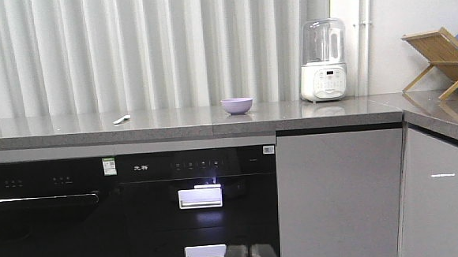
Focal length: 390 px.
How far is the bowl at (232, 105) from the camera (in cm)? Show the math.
Physical span ≈ 11.4 cm
Endpoints: (222, 107), (251, 104)
Span in the image = sqrt((251 - 222)^2 + (107 - 104)^2) = 29 px
Distance = focal length * physical span / span in the image = 390 * 11.4 / 29 = 153.3 cm
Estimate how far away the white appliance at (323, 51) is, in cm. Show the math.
Physical span ≈ 35.4 cm
Endpoints: (323, 20), (323, 100)
Span in the image = 100 - 20 = 80 px
Distance = focal length * physical span / span in the image = 390 * 35.4 / 80 = 172.6 cm
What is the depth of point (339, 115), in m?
1.388
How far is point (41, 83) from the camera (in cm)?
201.1
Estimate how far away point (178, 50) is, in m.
1.933
